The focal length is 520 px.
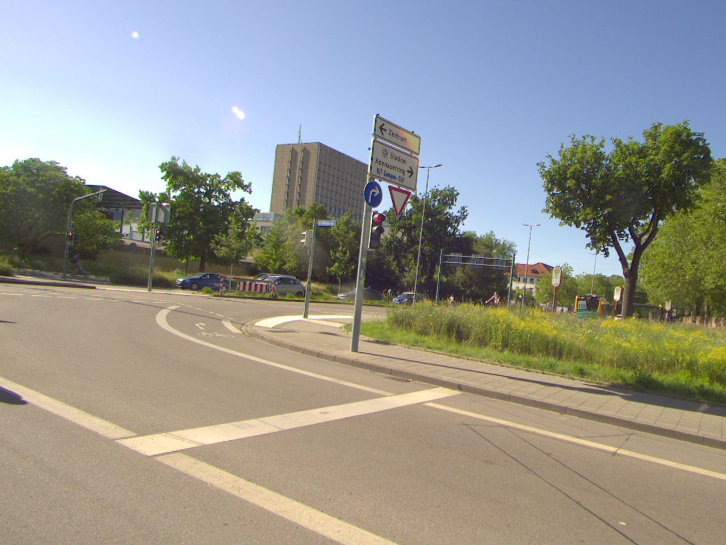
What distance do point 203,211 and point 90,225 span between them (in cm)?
1148

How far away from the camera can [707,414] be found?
28.2ft

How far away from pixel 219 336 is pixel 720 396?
37.1ft

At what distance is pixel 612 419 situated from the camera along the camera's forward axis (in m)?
7.84

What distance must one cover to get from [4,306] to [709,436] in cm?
1591

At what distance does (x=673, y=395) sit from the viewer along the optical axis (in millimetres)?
9816

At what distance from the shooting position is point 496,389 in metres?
9.19

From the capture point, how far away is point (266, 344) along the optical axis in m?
13.1

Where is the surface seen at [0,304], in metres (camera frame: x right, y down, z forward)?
(-9.34, 0.83, 14.60)

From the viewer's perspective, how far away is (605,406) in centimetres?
863

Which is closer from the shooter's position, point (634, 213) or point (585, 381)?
point (585, 381)

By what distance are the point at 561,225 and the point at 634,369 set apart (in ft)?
56.2

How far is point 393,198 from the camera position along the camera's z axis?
41.1 ft

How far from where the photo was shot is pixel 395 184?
12.5m

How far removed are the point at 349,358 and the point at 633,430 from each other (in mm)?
5761

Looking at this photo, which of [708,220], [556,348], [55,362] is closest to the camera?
[55,362]

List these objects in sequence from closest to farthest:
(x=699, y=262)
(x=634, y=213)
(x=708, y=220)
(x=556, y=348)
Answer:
(x=556, y=348) < (x=634, y=213) < (x=708, y=220) < (x=699, y=262)

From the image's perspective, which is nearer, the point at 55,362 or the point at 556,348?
the point at 55,362

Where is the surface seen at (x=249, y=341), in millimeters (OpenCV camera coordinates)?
(-2768, 1656, 13287)

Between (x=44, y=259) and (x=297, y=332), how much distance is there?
3950 cm

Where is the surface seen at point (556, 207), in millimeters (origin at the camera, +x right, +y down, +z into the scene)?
(9694, -3118, 25668)

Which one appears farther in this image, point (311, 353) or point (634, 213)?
point (634, 213)

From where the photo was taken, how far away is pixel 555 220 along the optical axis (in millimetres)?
26701
